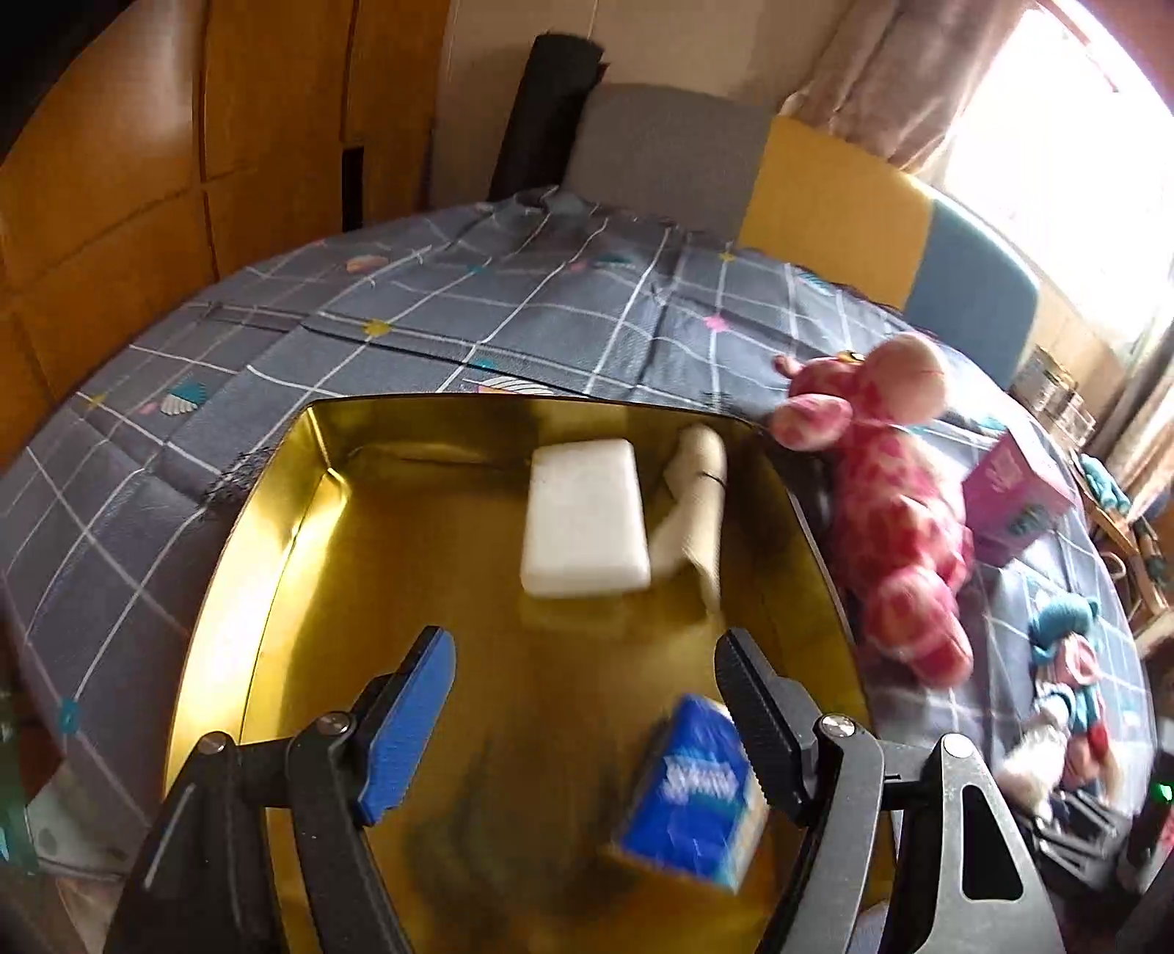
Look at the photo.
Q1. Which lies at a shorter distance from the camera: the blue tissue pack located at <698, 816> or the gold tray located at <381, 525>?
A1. That's the blue tissue pack.

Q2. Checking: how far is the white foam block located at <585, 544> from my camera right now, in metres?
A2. Estimated at 0.207 m.

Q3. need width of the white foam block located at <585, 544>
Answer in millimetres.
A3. Probably around 57 mm.

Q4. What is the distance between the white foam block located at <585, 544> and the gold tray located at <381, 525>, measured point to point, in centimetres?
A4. The distance is about 12.0 cm.

